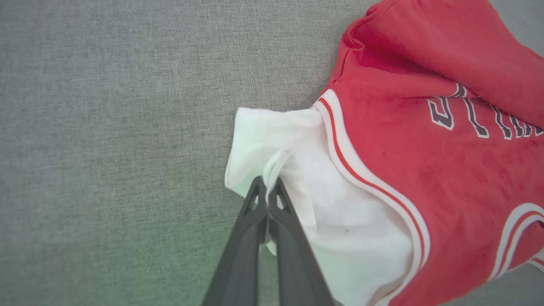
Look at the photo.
From the camera, how far is the surface at (214, 109)?
[A] 127 millimetres [B] 235 millimetres
Answer: A
Determine whether the surface at (66, 219) or the surface at (385, 114) is closer to the camera.
[A] the surface at (66, 219) [B] the surface at (385, 114)
Answer: A
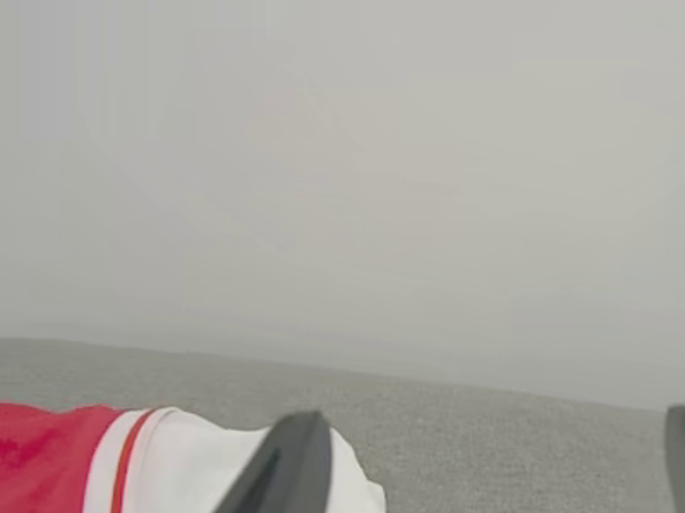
From the camera, how far is the surface at (141, 57)?
[A] 1080 millimetres [B] 538 millimetres
Answer: B
Determine whether the surface at (447, 458) or the surface at (431, 57) is closer to the camera.
[A] the surface at (431, 57) [B] the surface at (447, 458)
Answer: B
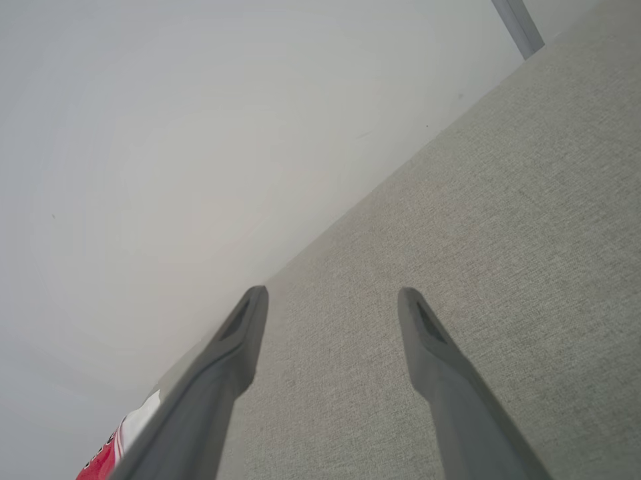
From the camera, how far is the surface at (559, 150)?
[A] 222 millimetres [B] 110 millimetres
Answer: A
Determine whether the surface at (197, 130) or the surface at (467, 336) is closer to the camera.
[A] the surface at (197, 130) [B] the surface at (467, 336)
Answer: B
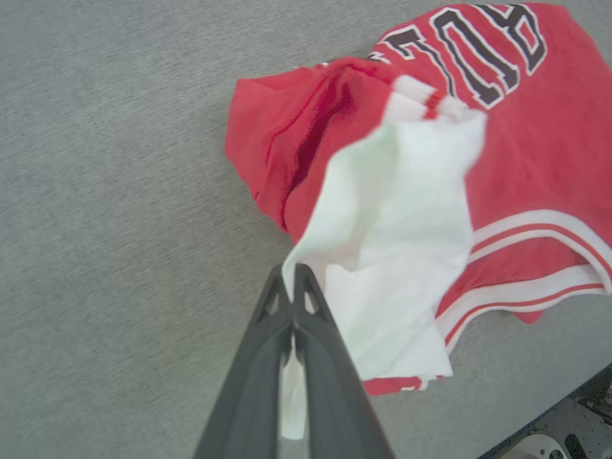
From the camera, how far is the surface at (129, 193)?
[A] 324 millimetres [B] 101 millimetres [C] 181 millimetres
Answer: C
Determine whether the surface at (564, 378) or the surface at (39, 415) is closer to the camera.
[A] the surface at (564, 378) [B] the surface at (39, 415)
Answer: B
